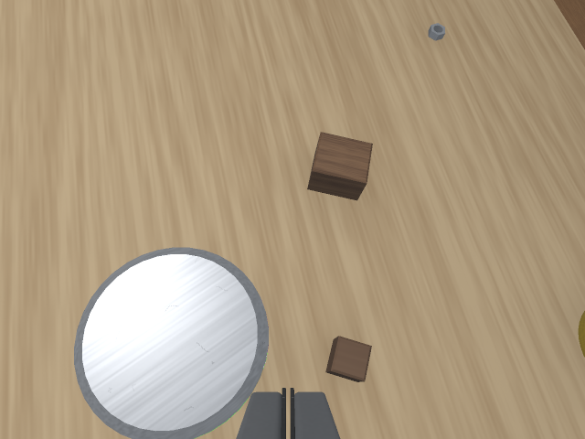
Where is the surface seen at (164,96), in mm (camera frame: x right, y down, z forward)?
(-100, -96, 324)

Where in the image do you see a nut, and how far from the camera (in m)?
[436,31], 0.378 m

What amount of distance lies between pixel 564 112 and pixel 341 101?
194 mm

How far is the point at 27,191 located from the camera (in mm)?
284

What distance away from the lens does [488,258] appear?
11.70 inches

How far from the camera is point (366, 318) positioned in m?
0.27

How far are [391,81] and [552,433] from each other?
27.6 centimetres

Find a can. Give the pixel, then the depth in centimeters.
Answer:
(171, 345), 14.0 centimeters

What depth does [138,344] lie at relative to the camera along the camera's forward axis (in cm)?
13.9

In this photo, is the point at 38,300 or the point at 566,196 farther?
the point at 566,196

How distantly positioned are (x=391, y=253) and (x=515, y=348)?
10.0 centimetres

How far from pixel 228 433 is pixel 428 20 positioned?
375mm

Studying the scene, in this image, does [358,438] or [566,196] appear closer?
[358,438]

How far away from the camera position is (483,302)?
284 mm

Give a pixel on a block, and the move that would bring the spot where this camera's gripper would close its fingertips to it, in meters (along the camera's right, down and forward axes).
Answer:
[348,358], offset (0.034, 0.039, 0.151)

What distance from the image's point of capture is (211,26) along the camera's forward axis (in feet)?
1.17

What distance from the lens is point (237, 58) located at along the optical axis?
345mm

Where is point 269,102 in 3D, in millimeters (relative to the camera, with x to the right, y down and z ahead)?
(-19, -93, 331)

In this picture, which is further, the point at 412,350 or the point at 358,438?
the point at 412,350

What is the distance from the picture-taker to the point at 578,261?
0.30 m
